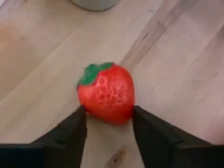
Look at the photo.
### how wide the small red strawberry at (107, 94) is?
To grasp the small red strawberry at (107, 94), the gripper must open about 3.8 centimeters.

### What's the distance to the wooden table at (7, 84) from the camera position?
The distance between the lens and the wooden table at (7, 84) is 11.0 centimeters.

